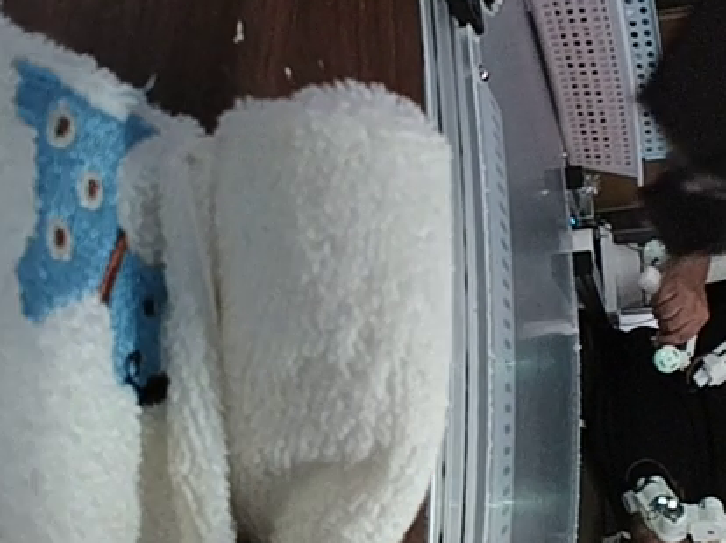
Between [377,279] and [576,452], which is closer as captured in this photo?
[377,279]

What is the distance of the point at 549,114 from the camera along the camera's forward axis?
632 millimetres

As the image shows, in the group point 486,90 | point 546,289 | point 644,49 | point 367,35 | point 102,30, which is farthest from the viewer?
point 644,49

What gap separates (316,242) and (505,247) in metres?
0.27

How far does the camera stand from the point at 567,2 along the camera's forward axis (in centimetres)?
56.0

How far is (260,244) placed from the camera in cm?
7.5

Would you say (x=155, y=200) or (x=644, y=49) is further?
(x=644, y=49)

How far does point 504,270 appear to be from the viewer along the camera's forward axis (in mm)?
318

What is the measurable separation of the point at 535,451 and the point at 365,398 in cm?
34.2

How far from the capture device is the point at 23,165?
0.06m

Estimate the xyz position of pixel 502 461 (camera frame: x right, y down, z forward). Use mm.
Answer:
(72, 97, 287)

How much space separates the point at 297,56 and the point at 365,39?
52 mm

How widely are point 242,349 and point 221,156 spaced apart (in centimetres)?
2.6

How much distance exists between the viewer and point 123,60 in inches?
3.56

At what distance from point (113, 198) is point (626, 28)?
647mm

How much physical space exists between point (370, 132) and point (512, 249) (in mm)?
288

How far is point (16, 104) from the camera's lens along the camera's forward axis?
0.06 meters

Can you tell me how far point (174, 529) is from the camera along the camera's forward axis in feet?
0.23

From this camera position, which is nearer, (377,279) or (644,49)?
(377,279)

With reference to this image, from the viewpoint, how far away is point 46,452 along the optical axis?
0.06 meters

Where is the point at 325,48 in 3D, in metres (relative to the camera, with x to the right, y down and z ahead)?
(-0.010, -0.063, 0.159)

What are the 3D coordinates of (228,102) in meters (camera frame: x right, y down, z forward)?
(-0.027, -0.035, 0.117)

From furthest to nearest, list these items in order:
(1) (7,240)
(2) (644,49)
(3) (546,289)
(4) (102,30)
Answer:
(2) (644,49), (3) (546,289), (4) (102,30), (1) (7,240)
